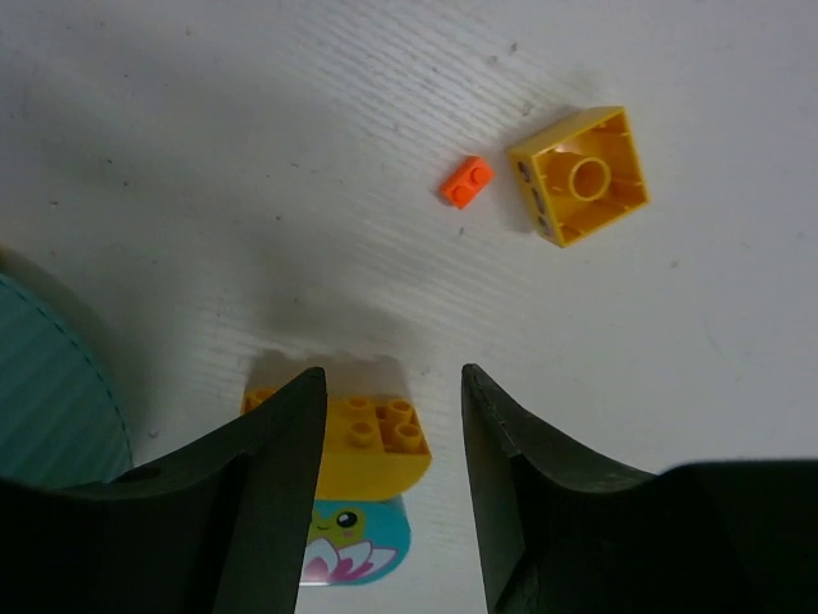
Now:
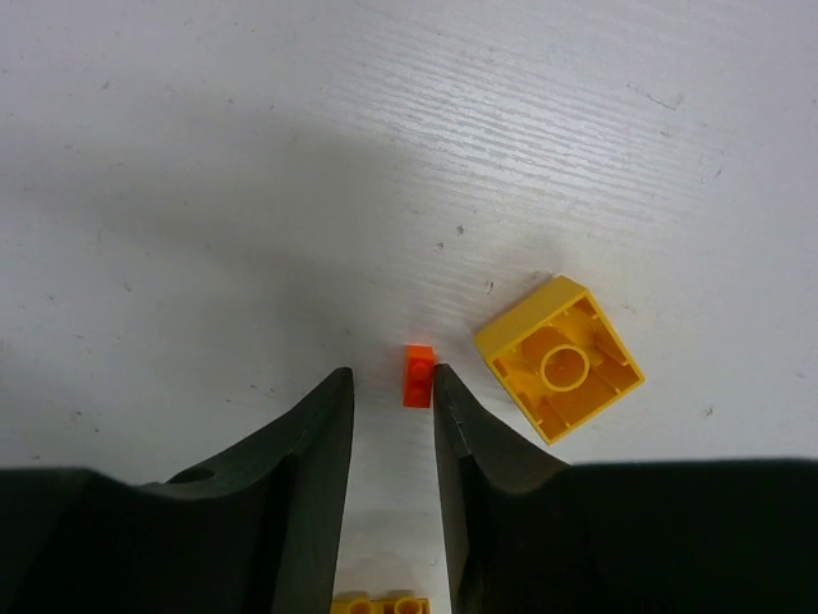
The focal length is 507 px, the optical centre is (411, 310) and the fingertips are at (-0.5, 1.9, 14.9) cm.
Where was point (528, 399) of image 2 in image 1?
[553, 204]
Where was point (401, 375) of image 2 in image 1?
[447, 177]
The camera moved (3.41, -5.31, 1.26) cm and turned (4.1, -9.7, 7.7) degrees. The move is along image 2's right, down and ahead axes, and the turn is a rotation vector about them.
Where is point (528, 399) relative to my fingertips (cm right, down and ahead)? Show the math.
Match in image 1: (553, 204)
Lens distortion: small
With the camera's turn undone = (553, 204) rotated by (-4.1, 9.7, -7.7) degrees = (634, 211)
Parallax in y = 211 - 399 = -188 px
Pixels from centre = 211 - 310 = -99 px
Depth = (focal length × move down - pixels from centre × move ahead) / parallax = (507 × (-5.31) - (-99) × 1.26) / (-188) = (-2692.17 - (-124.74)) / (-188) = -2567.43 / (-188) = 13.7 cm
Right of the camera = (x - centre x) × depth / focal length = (528 - 411) × 13.7 / 507 = 3.2 cm
Down from the camera = (y - centre y) × depth / focal length = (399 - 310) × 13.7 / 507 = 2.4 cm
Offset = (right, down, depth) - fingertips = (3.2, 2.4, 13.7) - (-0.5, 1.9, 14.9) = (3.7, 0.5, -1.2) cm
Is that point where the fingertips would close? maybe
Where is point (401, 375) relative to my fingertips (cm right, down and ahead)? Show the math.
Match in image 1: (447, 177)
Lens distortion: small
With the camera's turn undone = (447, 177) rotated by (-4.1, 9.7, -7.7) degrees = (517, 203)
Parallax in y = 203 - 375 = -172 px
Pixels from centre = 203 - 310 = -107 px
Depth = (focal length × move down - pixels from centre × move ahead) / parallax = (507 × (-5.31) - (-107) × 1.26) / (-172) = (-2692.17 - (-134.82)) / (-172) = -2557.35 / (-172) = 14.9 cm
Right of the camera = (x - centre x) × depth / focal length = (401 - 411) × 14.9 / 507 = -0.3 cm
Down from the camera = (y - centre y) × depth / focal length = (375 - 310) × 14.9 / 507 = 1.9 cm
Offset = (right, down, depth) - fingertips = (-0.3, 1.9, 14.9) - (-0.5, 1.9, 14.9) = (0.2, 0.0, 0.0) cm
Is that point where the fingertips would close? yes
